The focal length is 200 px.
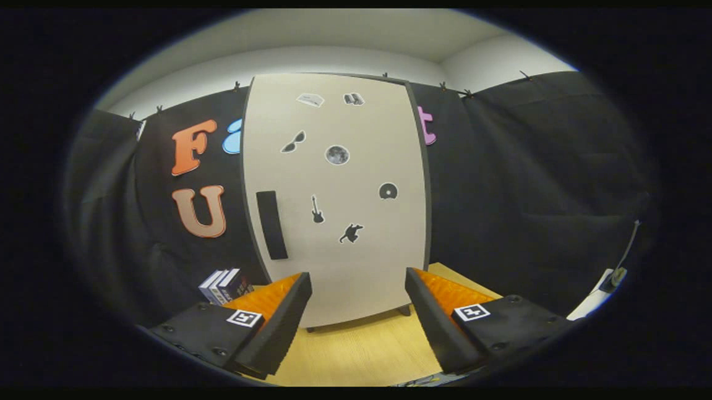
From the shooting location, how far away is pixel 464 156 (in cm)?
122.1

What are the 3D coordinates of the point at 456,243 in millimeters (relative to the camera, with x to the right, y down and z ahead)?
(671, 328, 1212)

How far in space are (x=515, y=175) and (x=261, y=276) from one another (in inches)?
63.40

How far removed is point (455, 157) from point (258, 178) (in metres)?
1.23

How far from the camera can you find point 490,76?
1154mm

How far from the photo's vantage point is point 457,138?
1217 mm

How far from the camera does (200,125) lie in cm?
84.8

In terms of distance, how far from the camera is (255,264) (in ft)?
3.07

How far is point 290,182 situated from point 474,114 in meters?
1.42

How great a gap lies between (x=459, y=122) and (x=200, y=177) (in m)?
1.69

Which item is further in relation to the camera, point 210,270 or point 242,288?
point 210,270

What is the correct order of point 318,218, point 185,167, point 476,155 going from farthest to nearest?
point 476,155 > point 185,167 > point 318,218

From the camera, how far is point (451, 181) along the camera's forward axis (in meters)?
1.20

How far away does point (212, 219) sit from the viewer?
0.86 m

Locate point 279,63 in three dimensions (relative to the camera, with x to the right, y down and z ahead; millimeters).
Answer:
(-615, -1273, 1192)

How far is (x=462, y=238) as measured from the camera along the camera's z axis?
1217mm
